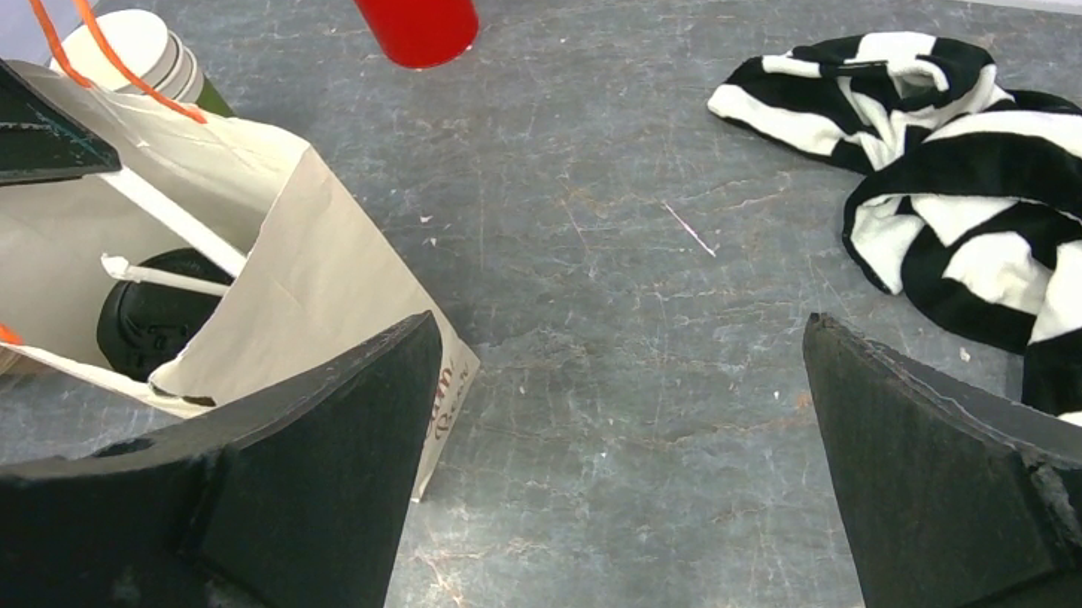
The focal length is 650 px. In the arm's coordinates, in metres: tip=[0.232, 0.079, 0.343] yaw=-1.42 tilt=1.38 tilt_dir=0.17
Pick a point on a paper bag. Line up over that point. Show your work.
Paper bag: pixel (325, 288)
Going straight down, the gripper lands at: (667, 505)
Gap right in the picture: about -0.148 m
Gap up in the picture: about 0.068 m
Picture right, in the arm's axes = (cos(yaw), sin(yaw)) = (cos(-1.42), sin(-1.42)) = (0.150, -0.989)
Picture up, in the arm's axes = (-sin(yaw), cos(yaw)) = (0.989, 0.150)
Move = gap right * picture right + gap up * picture up = -0.148 * (0.150, -0.989) + 0.068 * (0.989, 0.150) = (0.045, 0.157) m
New position = tip + move = (0.232, 0.079) + (0.045, 0.157) = (0.277, 0.236) m
Length of the move = sqrt(0.045^2 + 0.157^2) = 0.163 m
Lined up before moving (within 0.02 m)? 0.163 >= 0.02, so no
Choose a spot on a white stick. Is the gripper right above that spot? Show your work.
White stick: pixel (172, 277)
Going straight down, the gripper lands at: (667, 505)
Gap right in the picture: about -0.280 m
Gap up in the picture: about 0.105 m
Picture right, in the arm's axes = (cos(yaw), sin(yaw)) = (cos(-1.42), sin(-1.42)) = (0.150, -0.989)
Picture up, in the arm's axes = (-sin(yaw), cos(yaw)) = (0.989, 0.150)
Move = gap right * picture right + gap up * picture up = -0.280 * (0.150, -0.989) + 0.105 * (0.989, 0.150) = (0.062, 0.293) m
New position = tip + move = (0.232, 0.079) + (0.062, 0.293) = (0.294, 0.372) m
Length of the move = sqrt(0.062^2 + 0.293^2) = 0.299 m
Lined up (within 0.02 m)? 0.299 >= 0.02, so no
